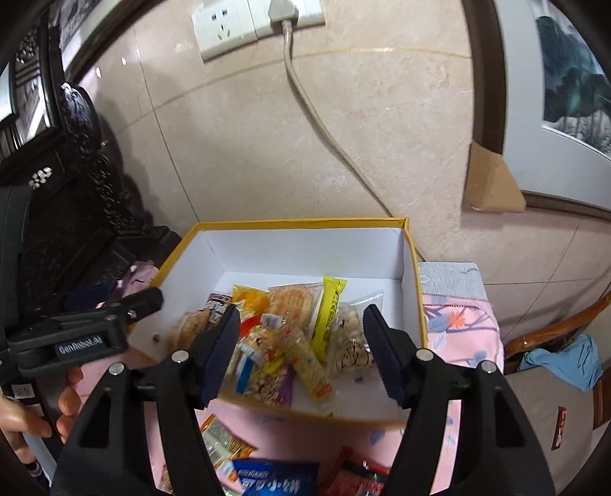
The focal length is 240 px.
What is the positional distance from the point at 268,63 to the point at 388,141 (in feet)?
0.60

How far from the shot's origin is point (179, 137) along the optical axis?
32.0 cm

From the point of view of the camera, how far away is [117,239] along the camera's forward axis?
1.376ft

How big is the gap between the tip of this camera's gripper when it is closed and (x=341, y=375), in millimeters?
174

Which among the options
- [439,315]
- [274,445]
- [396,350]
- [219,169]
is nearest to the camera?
[396,350]

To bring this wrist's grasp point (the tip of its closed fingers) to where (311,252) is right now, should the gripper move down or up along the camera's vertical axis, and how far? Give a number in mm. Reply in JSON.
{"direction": "up", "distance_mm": 32}

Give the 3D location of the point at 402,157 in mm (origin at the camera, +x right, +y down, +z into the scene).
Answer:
(131, -122, 273)

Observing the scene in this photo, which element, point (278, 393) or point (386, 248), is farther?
point (386, 248)

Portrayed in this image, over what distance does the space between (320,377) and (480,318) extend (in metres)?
0.24

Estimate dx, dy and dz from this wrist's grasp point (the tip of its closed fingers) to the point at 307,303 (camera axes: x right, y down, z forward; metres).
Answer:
(0.005, 0.036, 0.187)

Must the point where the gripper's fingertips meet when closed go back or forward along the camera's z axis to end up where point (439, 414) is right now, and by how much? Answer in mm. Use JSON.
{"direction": "back", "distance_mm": 84}

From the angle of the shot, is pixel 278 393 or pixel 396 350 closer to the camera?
pixel 396 350

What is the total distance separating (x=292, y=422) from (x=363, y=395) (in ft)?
0.29

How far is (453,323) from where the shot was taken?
269 mm

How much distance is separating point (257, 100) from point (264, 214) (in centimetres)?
19.2

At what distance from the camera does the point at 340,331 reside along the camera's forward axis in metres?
0.27

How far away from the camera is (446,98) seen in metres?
0.20

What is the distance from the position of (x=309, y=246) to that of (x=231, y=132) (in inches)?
8.00

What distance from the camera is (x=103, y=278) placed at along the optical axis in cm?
36.8

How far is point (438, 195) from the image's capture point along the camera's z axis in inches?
11.57

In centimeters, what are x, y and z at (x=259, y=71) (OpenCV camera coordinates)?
(-5.5, -22.7, 23.3)

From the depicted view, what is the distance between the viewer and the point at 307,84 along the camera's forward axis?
0.24 m

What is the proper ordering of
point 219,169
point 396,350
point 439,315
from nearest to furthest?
point 396,350
point 439,315
point 219,169

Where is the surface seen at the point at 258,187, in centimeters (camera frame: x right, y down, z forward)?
(-7.1, -9.8, 36.0)

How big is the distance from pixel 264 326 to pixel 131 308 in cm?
19.4

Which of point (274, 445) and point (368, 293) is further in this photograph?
point (368, 293)

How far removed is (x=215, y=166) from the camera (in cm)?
34.8
